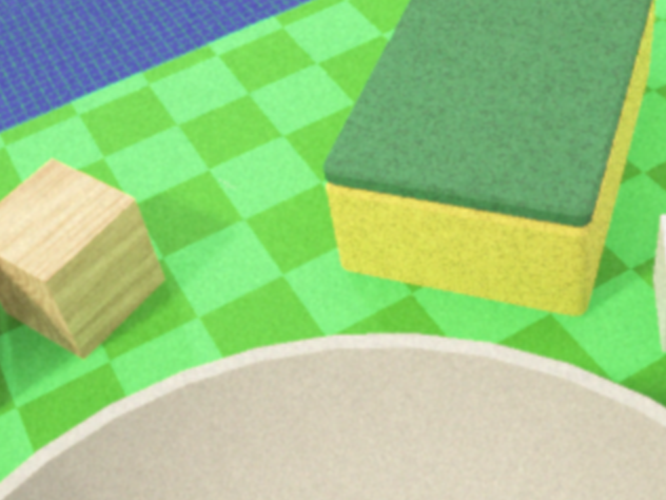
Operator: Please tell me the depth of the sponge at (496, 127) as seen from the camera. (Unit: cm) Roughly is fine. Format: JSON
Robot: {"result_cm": 27}
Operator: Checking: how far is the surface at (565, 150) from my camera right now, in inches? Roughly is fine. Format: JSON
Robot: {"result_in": 10}
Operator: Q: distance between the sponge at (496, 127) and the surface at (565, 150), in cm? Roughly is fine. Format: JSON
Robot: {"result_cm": 2}
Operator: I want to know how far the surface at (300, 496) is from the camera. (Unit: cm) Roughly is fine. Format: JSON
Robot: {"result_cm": 21}
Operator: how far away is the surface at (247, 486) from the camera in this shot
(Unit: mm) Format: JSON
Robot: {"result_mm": 212}
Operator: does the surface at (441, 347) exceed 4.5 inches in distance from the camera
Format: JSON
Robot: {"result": true}
